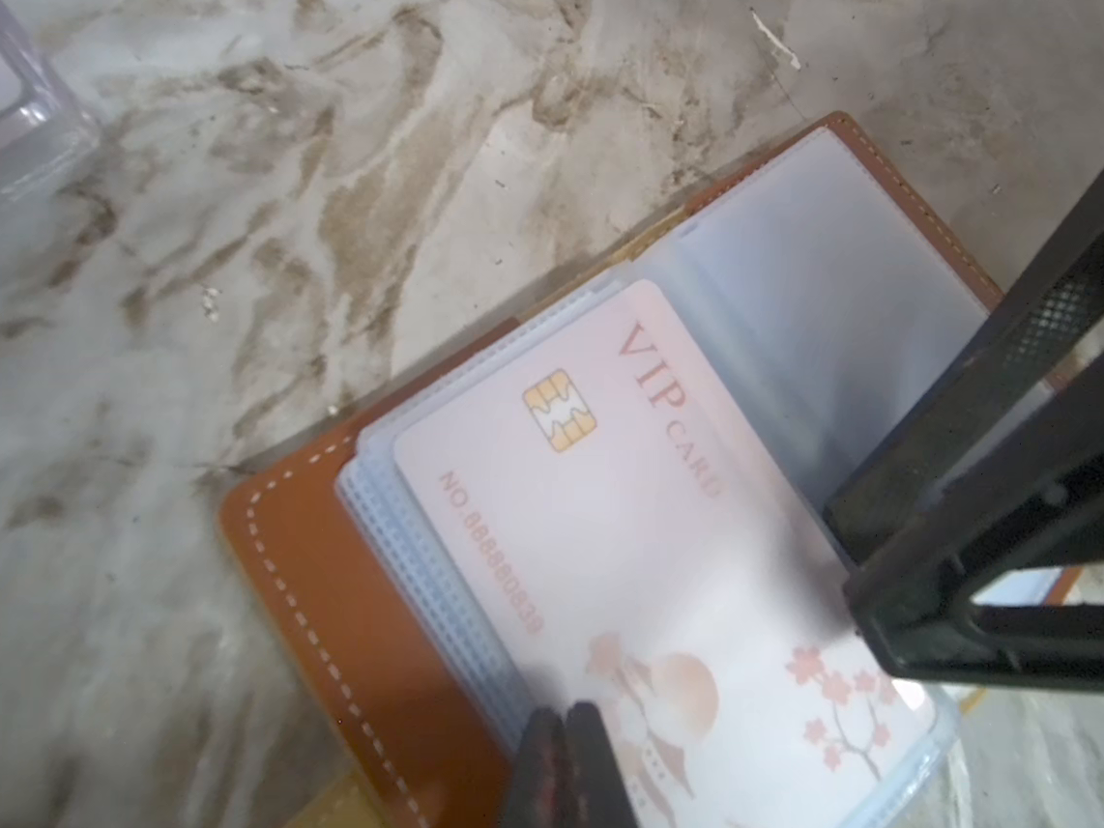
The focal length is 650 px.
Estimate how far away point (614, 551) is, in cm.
10.6
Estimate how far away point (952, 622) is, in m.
0.09
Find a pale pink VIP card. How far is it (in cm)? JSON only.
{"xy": [635, 540], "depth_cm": 10.7}
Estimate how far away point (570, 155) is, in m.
0.14
